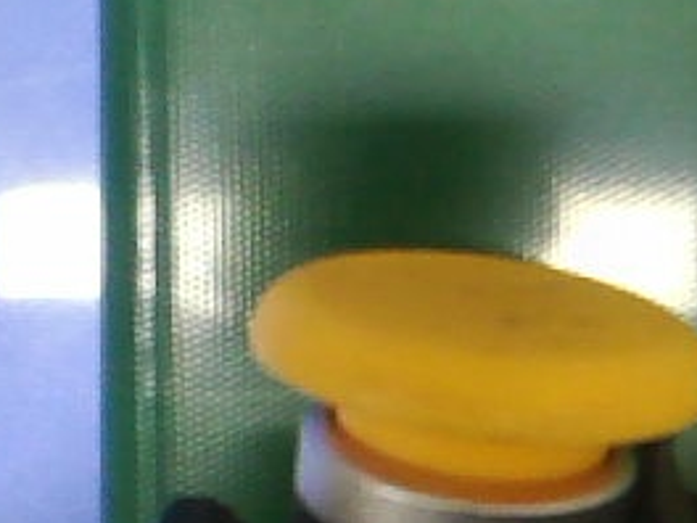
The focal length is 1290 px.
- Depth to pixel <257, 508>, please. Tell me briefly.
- I'd say 15.8 cm.
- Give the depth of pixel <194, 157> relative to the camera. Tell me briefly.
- Looks like 15.9 cm.
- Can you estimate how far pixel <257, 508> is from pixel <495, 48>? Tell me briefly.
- About 6.3 cm, straight-line.
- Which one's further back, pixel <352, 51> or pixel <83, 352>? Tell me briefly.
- My answer is pixel <83, 352>.
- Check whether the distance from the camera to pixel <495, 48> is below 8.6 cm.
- No
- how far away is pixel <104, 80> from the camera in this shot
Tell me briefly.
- 16.5 cm, roughly.
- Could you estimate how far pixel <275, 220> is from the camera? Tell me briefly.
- Close to 15.8 cm.
